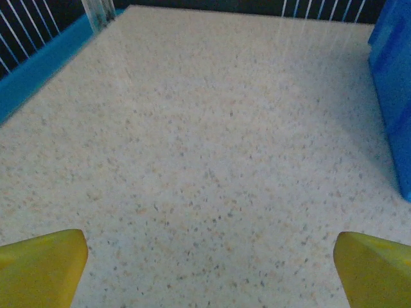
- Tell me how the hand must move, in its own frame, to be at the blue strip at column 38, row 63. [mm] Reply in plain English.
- Move the gripper 245 millimeters left, 27 millimeters up and 301 millimeters forward.
